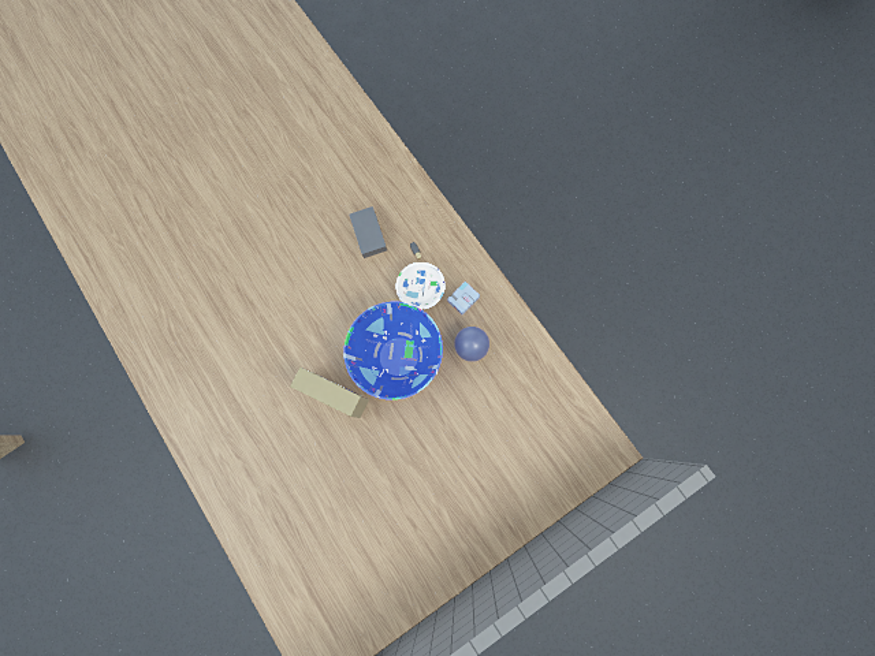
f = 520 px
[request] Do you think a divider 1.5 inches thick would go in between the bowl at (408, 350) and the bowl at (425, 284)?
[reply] No.
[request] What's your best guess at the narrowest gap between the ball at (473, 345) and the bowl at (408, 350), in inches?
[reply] 1.5
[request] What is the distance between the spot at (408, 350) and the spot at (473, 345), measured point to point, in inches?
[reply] 5.5
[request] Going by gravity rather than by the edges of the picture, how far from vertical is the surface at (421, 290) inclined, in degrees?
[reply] 90
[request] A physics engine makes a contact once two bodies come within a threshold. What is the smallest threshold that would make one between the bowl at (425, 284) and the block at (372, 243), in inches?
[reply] 2.6
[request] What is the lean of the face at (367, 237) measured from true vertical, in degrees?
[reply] 90
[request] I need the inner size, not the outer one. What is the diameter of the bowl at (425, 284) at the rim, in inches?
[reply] 3.5
